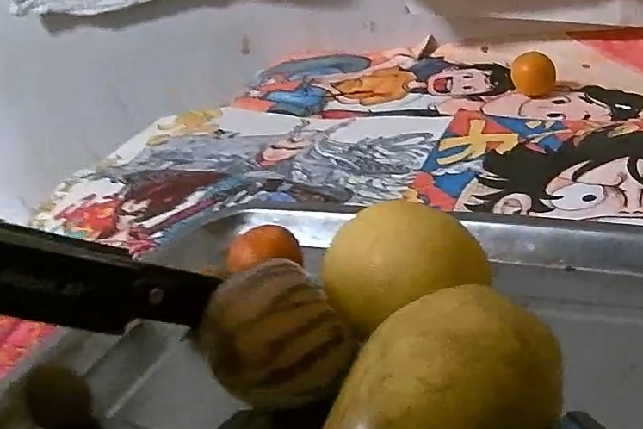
Q1. A box must be placed so both the yellow fruit located at column 397, row 251 and the striped brown fruit located at column 273, row 341 are to its right in the image. Which one should it sit just beside, the striped brown fruit located at column 273, row 341 or the yellow fruit located at column 397, row 251?
(A) the striped brown fruit (B) the yellow fruit
A1. A

Q2. Reading across the image the way English is read, which one comes earlier, the striped brown fruit located at column 273, row 341 or the yellow fruit located at column 397, row 251?
(A) the striped brown fruit (B) the yellow fruit
A2. A

